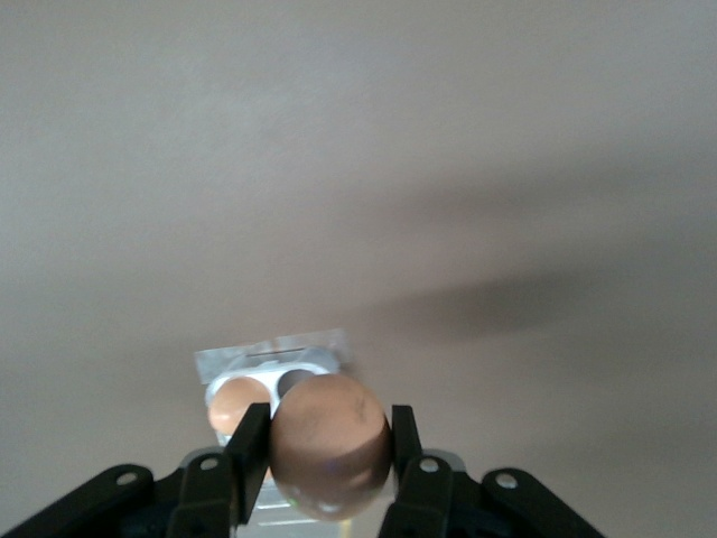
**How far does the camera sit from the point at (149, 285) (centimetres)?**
Around 35.0 cm.

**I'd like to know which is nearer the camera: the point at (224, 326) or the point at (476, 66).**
The nearer one is the point at (476, 66).

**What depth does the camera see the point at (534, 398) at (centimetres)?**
Maybe 34.7 cm.

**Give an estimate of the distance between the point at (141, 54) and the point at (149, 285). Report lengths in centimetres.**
Around 17.1 cm, point to point.

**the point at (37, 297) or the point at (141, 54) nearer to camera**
Should be the point at (141, 54).

